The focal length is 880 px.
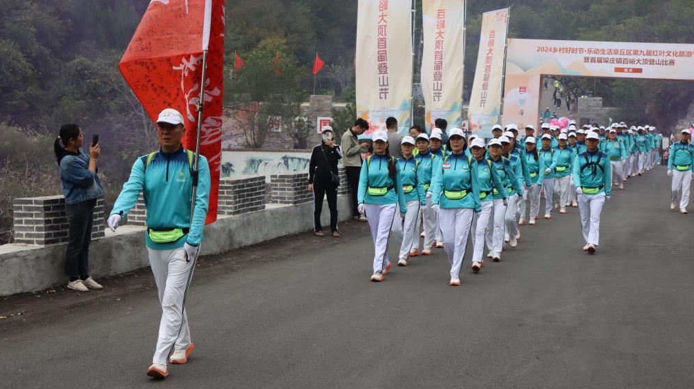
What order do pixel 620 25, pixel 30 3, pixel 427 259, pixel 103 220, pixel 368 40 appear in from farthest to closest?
pixel 620 25 > pixel 30 3 > pixel 368 40 > pixel 427 259 > pixel 103 220

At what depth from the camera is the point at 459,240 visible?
10.7 metres

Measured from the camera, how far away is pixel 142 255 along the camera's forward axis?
11.1 meters

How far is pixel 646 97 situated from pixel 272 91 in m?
30.6

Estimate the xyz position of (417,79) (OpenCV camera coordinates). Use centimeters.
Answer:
(458, -746, 5652)

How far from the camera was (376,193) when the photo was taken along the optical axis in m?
11.2

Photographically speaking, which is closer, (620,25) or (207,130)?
(207,130)

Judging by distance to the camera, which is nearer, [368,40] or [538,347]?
[538,347]

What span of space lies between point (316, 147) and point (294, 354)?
8.90 meters

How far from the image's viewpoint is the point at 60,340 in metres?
7.30

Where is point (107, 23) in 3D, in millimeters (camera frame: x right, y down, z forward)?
(-15894, -11331, 58092)

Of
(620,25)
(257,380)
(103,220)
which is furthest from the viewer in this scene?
(620,25)

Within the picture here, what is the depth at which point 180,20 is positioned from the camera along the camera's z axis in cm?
744

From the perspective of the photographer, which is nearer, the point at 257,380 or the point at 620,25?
the point at 257,380

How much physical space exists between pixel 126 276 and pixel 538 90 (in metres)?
26.9

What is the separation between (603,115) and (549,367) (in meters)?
64.3

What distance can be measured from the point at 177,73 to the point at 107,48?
5255cm

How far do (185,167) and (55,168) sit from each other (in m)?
32.9

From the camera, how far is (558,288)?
1008 cm

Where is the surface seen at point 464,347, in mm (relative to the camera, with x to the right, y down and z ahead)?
(948, 1235, 7109)

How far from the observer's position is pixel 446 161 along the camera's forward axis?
36.7 feet

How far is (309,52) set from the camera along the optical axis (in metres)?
72.4

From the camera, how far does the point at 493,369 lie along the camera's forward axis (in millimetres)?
6437
